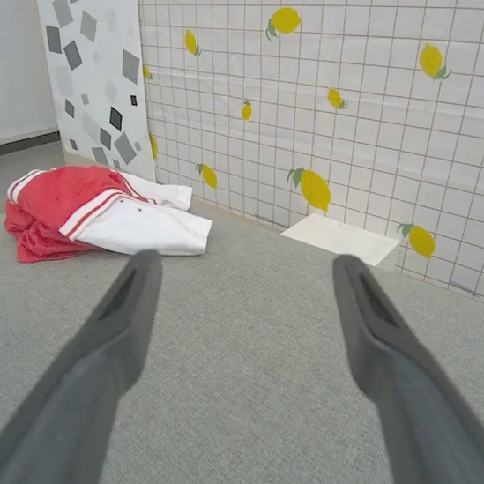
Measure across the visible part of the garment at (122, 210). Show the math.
Actual size ≈ 21.3 cm
Opposite edges: (6, 216), (187, 208)
Apparent size = √((187 - 6)² + (216 - 208)²) = 181 px
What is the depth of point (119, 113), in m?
1.374
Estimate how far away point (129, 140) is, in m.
1.397
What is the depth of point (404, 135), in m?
0.839
